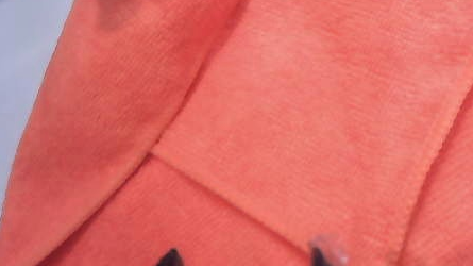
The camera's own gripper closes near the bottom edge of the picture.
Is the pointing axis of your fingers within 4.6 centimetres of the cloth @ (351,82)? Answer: Yep.
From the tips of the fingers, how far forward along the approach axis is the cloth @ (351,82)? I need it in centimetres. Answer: 8.0 centimetres.
